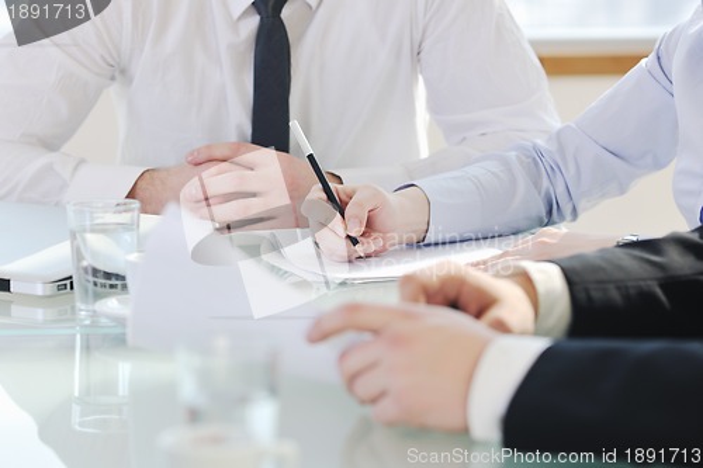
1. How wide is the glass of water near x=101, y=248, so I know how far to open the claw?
0.06 m
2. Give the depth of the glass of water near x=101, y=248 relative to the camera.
1.61 m
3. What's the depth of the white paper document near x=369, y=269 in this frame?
1.76 m
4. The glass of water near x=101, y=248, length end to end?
0.11 m
